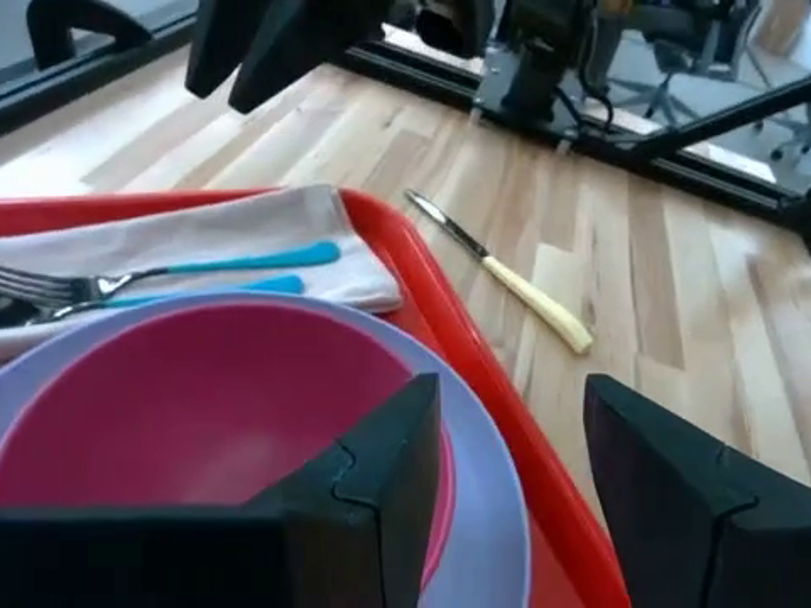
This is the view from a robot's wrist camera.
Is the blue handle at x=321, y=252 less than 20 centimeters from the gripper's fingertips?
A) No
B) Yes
A)
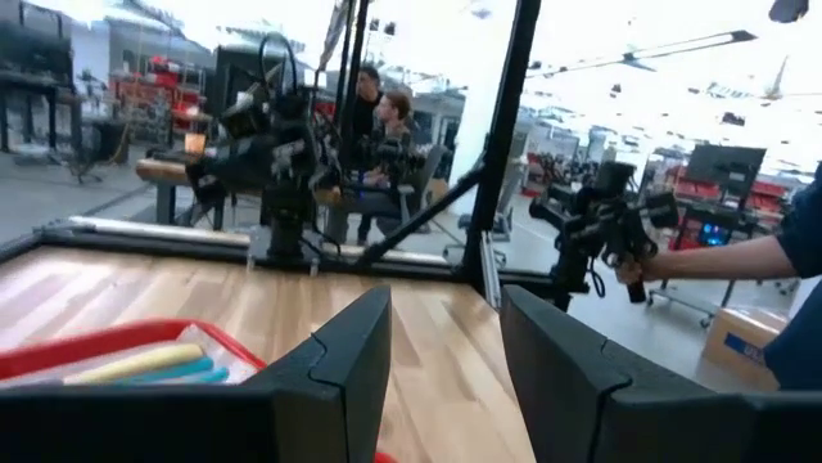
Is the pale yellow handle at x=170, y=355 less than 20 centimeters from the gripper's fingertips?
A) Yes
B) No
B)
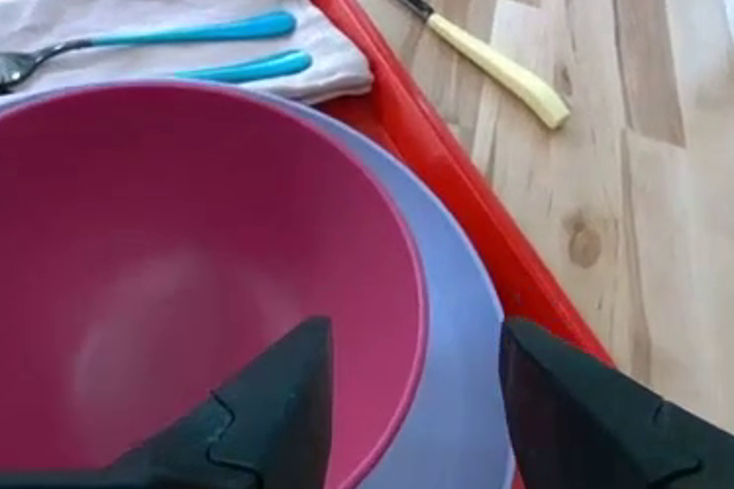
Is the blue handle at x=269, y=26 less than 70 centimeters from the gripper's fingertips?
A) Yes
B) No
A)
